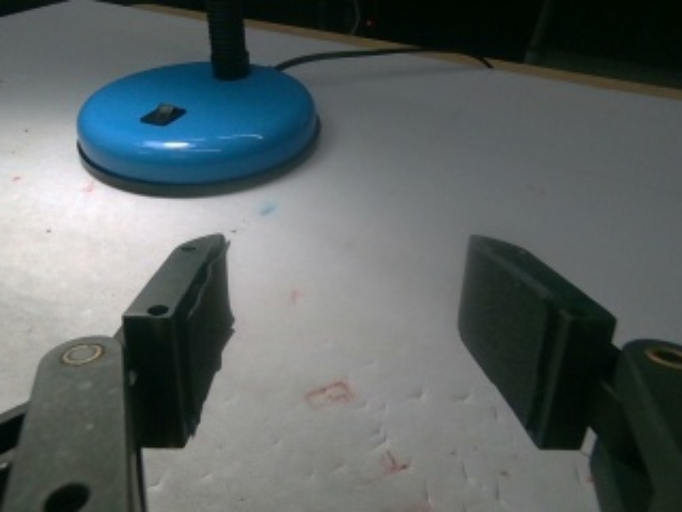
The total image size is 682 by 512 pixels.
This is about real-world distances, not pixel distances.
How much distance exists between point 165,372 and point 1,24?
0.560m

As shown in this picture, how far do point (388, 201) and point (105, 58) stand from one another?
0.314 metres

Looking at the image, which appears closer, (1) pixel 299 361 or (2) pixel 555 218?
(1) pixel 299 361

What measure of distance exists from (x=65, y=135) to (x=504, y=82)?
323mm

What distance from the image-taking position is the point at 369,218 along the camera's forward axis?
221 mm

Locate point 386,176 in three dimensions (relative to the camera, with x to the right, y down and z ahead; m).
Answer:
(0.024, -0.043, 0.253)

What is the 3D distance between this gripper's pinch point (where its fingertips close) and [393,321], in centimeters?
6.5

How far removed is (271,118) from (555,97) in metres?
0.227

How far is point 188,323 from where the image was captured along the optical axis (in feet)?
0.251

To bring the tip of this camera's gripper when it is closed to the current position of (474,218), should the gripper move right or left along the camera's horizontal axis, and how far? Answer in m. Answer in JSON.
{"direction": "right", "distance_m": 0.063}

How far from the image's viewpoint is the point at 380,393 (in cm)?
14.9

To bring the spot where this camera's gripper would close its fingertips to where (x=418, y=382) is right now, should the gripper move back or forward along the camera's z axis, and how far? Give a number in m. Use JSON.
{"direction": "forward", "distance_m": 0.041}

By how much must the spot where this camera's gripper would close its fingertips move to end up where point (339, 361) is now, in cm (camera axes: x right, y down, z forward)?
(-0.1, 2.9, 4.5)

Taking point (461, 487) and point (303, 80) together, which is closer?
point (461, 487)

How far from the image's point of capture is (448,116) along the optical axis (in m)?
0.321

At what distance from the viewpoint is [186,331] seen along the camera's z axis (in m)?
0.075

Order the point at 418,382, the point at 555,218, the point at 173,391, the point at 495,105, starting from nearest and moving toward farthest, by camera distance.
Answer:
the point at 173,391, the point at 418,382, the point at 555,218, the point at 495,105

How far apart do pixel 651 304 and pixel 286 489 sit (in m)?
0.157

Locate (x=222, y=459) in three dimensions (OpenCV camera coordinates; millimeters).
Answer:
(-33, 57, 128)

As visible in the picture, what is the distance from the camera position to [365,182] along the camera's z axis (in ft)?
0.812

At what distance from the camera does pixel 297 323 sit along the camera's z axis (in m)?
0.169

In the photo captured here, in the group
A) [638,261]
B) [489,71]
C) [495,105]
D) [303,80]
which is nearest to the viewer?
[638,261]

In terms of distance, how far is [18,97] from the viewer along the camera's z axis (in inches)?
12.43

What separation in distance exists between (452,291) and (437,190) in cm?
7.4

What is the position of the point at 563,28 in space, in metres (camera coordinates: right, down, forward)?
(0.666, -0.682, 1.433)

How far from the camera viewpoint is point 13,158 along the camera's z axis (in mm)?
247

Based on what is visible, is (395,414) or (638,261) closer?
(395,414)
